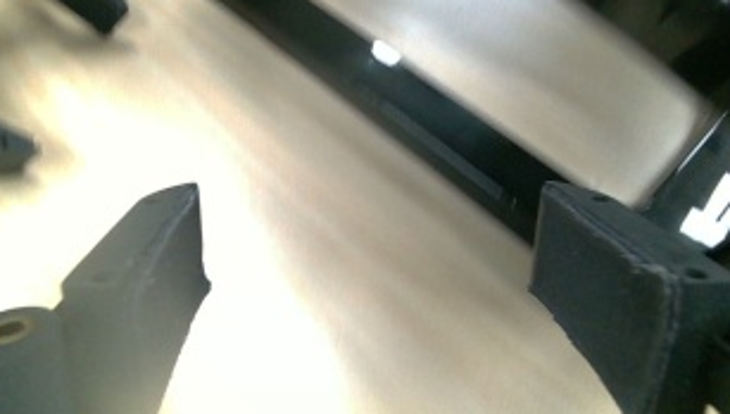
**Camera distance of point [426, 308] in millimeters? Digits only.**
170

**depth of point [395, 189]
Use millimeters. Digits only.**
195

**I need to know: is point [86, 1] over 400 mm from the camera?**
No

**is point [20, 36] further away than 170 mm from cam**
Yes

